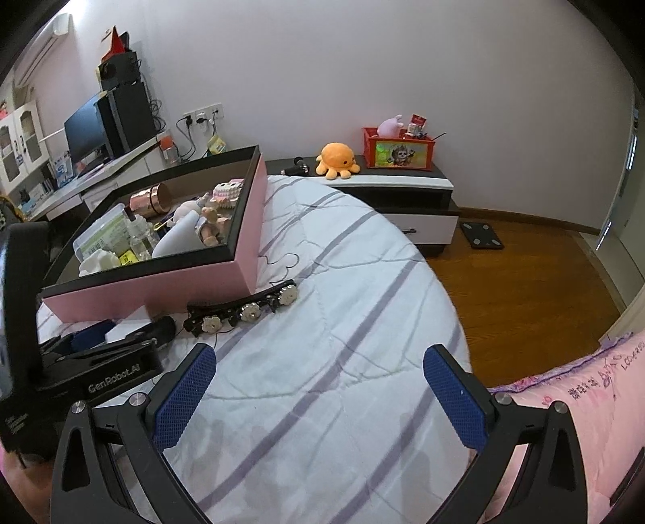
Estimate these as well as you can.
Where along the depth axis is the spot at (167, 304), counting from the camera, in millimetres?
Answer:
178 millimetres
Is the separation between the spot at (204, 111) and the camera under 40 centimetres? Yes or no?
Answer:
No
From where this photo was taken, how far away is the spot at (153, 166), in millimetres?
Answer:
1017 millimetres
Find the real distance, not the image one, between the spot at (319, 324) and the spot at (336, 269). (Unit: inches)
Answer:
2.2 inches
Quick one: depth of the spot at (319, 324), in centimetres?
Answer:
17.0 centimetres
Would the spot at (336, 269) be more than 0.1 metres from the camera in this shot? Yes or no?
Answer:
Yes
